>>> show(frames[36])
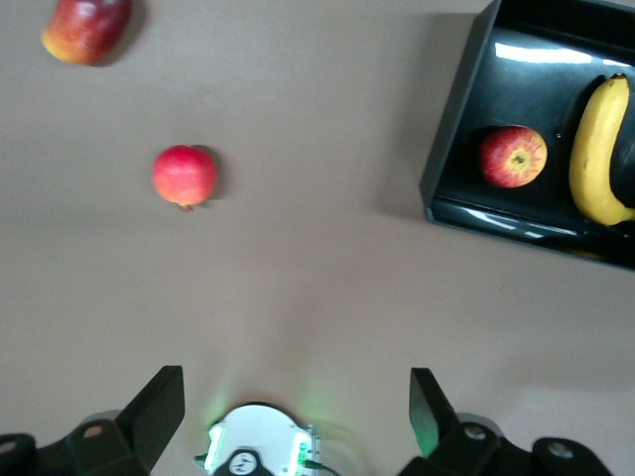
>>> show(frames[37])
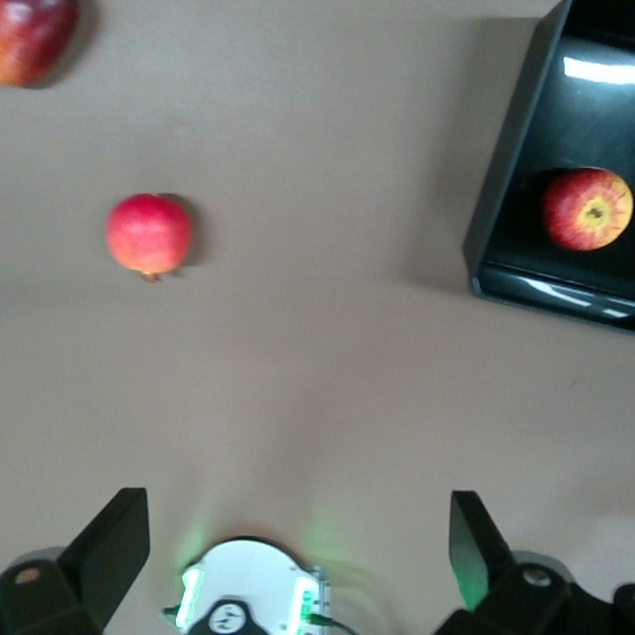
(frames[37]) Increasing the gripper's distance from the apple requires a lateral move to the left.
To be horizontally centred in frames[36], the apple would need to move left.
